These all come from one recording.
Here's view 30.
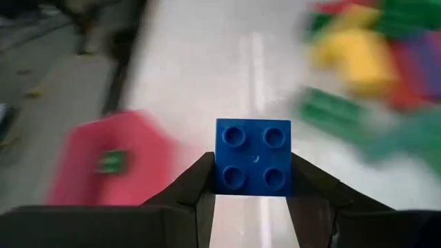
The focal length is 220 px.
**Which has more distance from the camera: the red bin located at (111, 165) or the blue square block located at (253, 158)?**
The red bin

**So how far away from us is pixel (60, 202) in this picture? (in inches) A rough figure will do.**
10 inches

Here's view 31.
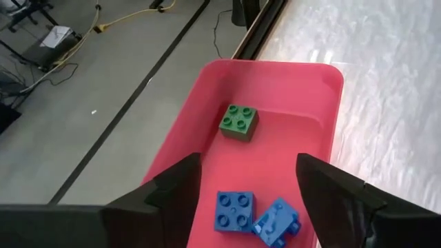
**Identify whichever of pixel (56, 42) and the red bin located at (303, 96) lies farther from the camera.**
Pixel (56, 42)

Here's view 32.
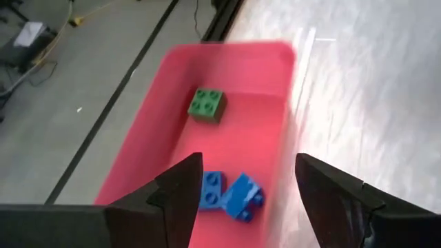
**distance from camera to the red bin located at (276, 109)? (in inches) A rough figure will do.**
9 inches

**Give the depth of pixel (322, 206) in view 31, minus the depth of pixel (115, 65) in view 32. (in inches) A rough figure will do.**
-67 inches

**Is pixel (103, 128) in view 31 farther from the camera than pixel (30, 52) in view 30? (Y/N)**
N

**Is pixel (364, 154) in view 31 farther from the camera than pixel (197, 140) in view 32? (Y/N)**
N

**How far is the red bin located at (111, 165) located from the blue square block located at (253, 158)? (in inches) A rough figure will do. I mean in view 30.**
11 inches

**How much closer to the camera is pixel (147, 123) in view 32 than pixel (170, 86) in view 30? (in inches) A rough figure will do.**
6 inches

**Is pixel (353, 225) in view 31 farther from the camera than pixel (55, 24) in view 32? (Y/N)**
N

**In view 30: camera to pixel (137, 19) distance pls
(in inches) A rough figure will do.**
17 inches

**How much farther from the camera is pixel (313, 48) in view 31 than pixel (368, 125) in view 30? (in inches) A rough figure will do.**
3 inches

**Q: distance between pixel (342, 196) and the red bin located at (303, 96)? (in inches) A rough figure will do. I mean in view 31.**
7 inches

